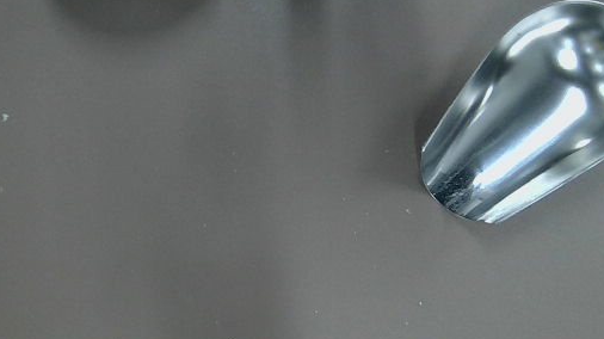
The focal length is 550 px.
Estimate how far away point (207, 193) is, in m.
0.391
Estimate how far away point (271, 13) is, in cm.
39.0
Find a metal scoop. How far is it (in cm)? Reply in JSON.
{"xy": [536, 110], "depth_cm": 34.9}
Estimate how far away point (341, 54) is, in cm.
38.5
